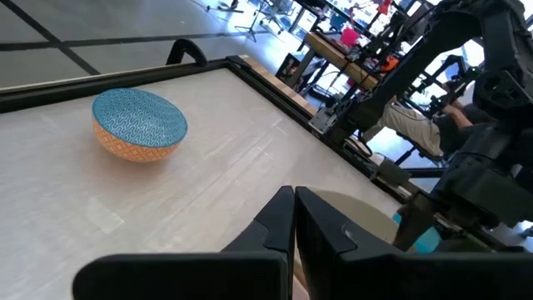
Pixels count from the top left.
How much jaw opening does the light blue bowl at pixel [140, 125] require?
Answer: 11.6 cm
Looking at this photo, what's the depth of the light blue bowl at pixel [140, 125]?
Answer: 37.6 cm
